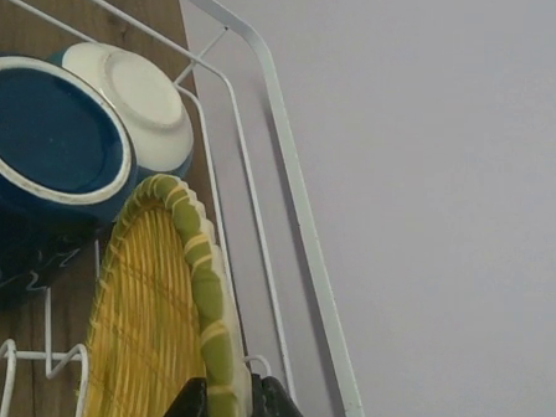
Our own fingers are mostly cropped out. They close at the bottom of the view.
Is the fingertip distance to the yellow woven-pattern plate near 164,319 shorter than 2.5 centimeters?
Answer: Nope
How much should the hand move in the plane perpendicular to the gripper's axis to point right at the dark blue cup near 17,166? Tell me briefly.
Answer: Slide 7.6 centimeters left and 1.9 centimeters up.
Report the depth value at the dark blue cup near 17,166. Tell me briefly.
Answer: Looks like 17.3 centimeters.
